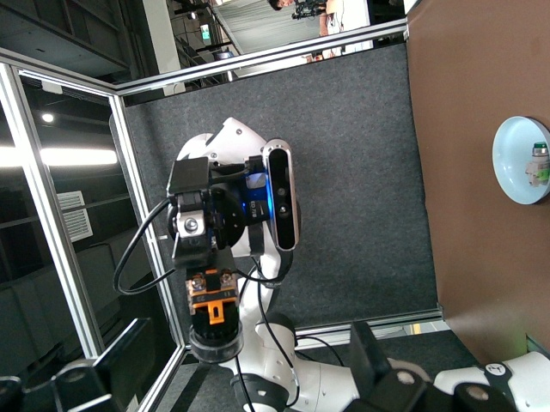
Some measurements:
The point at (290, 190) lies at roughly 332 millimeters from the camera.
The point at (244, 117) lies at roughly 1415 millimeters from the camera.
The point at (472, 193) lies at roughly 950 millimeters from the camera.
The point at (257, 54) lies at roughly 1291 millimeters from the camera.
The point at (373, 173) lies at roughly 1384 millimeters from the camera.
